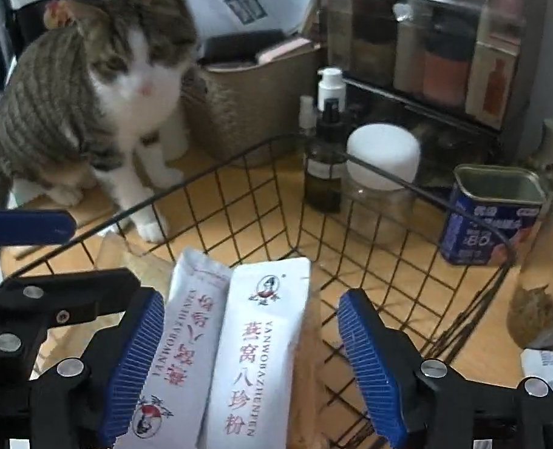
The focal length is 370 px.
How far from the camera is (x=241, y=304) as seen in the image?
0.692 ft

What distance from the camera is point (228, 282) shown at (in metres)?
0.231

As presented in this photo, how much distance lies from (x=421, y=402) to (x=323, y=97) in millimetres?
356

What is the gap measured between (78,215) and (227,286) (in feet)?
0.988

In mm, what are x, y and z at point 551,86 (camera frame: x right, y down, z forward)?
(346, -159, 348)

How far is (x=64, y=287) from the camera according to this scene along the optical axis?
4.32 inches

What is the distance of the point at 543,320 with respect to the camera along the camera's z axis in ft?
0.766

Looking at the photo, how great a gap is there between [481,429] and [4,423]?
0.348 feet

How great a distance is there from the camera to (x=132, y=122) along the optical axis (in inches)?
13.02

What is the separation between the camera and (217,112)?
433mm

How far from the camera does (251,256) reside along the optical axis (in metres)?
0.376

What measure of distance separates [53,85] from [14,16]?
0.168m

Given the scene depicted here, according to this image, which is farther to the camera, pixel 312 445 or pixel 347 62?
pixel 347 62

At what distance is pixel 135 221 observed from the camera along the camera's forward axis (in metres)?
0.396

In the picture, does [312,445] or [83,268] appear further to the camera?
[83,268]

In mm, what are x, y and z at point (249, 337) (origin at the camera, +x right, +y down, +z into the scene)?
(-14, 60, 194)

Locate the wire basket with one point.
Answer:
(462, 307)

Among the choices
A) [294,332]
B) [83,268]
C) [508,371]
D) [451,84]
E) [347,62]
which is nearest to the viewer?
[294,332]
